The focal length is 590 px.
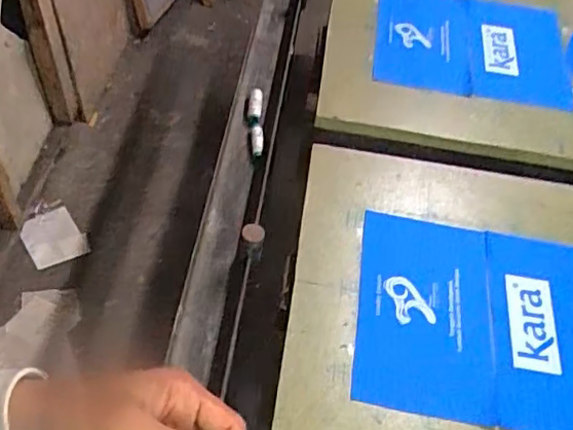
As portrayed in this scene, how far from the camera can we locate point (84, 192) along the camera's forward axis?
66.14 inches

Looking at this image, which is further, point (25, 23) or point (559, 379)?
point (25, 23)

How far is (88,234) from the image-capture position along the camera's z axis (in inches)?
63.93

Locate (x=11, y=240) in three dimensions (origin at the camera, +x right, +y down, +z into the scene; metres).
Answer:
(-0.728, 0.065, 1.507)

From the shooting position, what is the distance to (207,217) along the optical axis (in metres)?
0.684

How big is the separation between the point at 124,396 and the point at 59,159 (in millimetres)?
1517

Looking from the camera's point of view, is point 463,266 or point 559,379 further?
point 463,266

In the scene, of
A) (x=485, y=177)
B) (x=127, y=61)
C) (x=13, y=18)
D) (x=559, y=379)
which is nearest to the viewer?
(x=559, y=379)

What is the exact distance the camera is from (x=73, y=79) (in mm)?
1744

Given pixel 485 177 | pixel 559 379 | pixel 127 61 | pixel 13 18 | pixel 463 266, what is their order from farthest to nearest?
pixel 127 61 > pixel 13 18 > pixel 485 177 > pixel 463 266 > pixel 559 379

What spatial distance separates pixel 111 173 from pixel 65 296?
39.4cm

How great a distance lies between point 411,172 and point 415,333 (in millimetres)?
243

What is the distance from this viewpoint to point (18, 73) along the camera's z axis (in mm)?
1619

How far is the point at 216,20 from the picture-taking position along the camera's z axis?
2.189 m

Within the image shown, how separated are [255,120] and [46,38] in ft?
3.450

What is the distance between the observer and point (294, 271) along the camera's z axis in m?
0.688

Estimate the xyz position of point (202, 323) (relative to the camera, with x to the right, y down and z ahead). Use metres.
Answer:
(-0.092, 0.118, 0.629)

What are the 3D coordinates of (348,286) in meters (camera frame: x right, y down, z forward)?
(0.068, 0.082, 0.676)

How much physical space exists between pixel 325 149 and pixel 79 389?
564 millimetres

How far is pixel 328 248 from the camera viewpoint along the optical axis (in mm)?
708

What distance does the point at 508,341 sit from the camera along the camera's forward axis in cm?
67.2

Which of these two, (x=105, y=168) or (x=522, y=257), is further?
(x=105, y=168)

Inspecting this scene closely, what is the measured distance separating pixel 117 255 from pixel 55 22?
647 millimetres
